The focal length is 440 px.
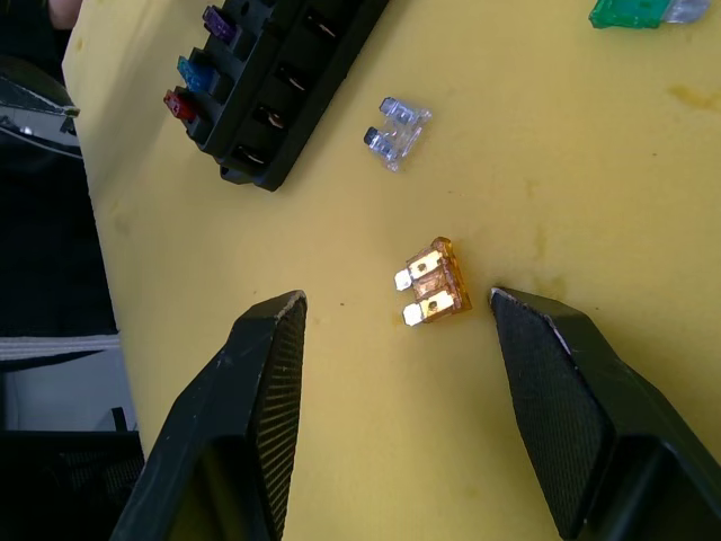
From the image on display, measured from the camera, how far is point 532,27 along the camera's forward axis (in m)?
0.104

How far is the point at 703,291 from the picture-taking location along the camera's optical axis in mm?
76

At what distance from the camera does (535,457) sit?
0.082 m

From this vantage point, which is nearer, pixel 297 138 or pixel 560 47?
pixel 560 47

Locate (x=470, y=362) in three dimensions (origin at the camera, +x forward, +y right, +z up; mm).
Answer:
(104, 26, -22)

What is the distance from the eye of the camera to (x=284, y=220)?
0.535 ft

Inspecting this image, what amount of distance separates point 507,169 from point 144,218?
0.691 feet

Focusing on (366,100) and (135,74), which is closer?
(366,100)

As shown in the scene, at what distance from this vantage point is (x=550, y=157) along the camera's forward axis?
98 mm

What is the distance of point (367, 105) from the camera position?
141 millimetres

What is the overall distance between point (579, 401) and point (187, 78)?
14.6cm

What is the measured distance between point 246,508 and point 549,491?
0.051 metres

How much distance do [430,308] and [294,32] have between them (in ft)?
0.310

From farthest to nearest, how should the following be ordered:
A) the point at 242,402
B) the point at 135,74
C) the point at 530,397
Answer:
the point at 135,74 > the point at 530,397 > the point at 242,402

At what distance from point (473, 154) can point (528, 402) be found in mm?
61

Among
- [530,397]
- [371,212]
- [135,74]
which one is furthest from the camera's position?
[135,74]

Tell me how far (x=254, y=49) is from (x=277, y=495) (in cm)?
12.3

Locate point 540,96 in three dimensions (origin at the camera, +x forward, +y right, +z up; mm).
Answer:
(101, 41, 40)

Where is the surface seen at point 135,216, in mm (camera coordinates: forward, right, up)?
(257, -131, 30)

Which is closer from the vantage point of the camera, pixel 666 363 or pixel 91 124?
pixel 666 363

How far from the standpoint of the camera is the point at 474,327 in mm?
105

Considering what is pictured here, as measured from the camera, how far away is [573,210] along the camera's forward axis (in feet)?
0.307

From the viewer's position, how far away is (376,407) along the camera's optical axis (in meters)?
0.119
